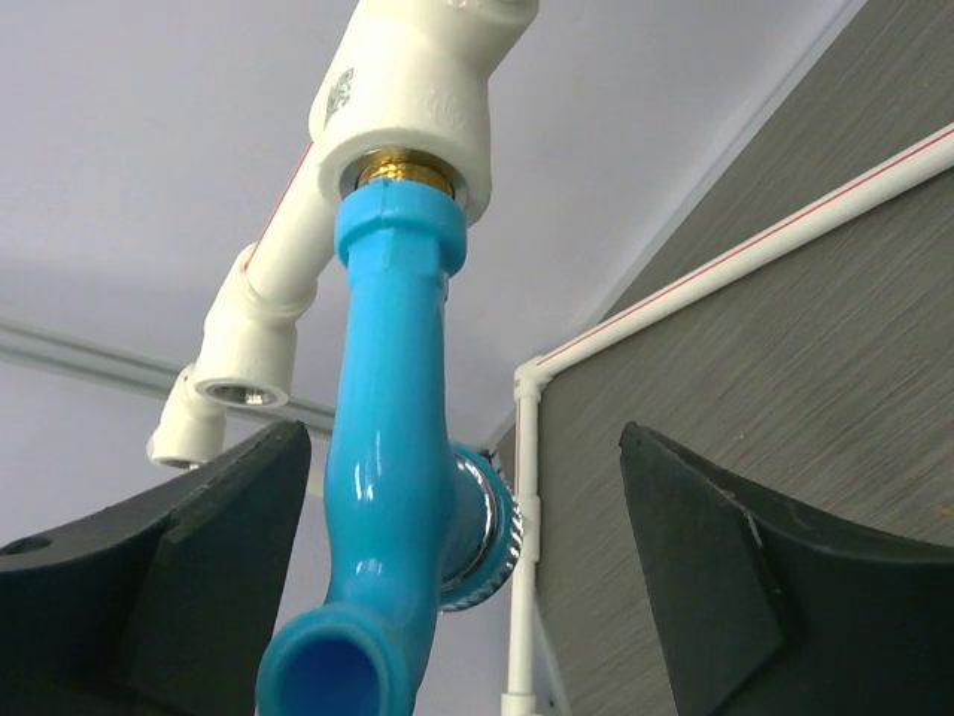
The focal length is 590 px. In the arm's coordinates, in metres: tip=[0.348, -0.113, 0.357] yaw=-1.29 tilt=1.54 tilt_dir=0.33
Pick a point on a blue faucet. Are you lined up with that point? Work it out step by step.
Blue faucet: at (422, 515)
Spot straight below the gripper: right of the image
Error right in the image ≈ 0.032 m (as if seen from straight overhead; perspective puts the point's pixel left of the landing spot)
Error up in the image ≈ -0.038 m
Image right, in the arm's axes = (cos(yaw), sin(yaw)) = (cos(-1.29), sin(-1.29)) = (0.277, -0.961)
Image up, in the arm's axes = (-sin(yaw), cos(yaw)) = (0.961, 0.277)
Move = error right × image right + error up × image up = 0.032 × (0.277, -0.961) + (-0.038) × (0.961, 0.277) = (-0.028, -0.041) m
Goal = tip + move = (0.348, -0.113) + (-0.028, -0.041) = (0.320, -0.154) m
Length of the move = √((-0.028)² + (-0.041)²) = 0.050 m
Lined up (within 0.02 m)? 0.050 ≥ 0.02, so no
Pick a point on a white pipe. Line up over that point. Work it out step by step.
White pipe: at (929, 157)
Spot straight below the gripper: right of the image
Error right in the image ≈ 0.086 m (as if seen from straight overhead; perspective puts the point's pixel left of the landing spot)
Error up in the image ≈ 0.260 m
Image right, in the arm's axes = (cos(yaw), sin(yaw)) = (cos(-1.29), sin(-1.29)) = (0.277, -0.961)
Image up, in the arm's axes = (-sin(yaw), cos(yaw)) = (0.961, 0.277)
Move = error right × image right + error up × image up = 0.086 × (0.277, -0.961) + 0.260 × (0.961, 0.277) = (0.274, -0.011) m
Goal = tip + move = (0.348, -0.113) + (0.274, -0.011) = (0.622, -0.124) m
Length of the move = √(0.274² + (-0.011)²) = 0.274 m
Lined up already (within 0.02 m)? 0.274 ≥ 0.02, so no
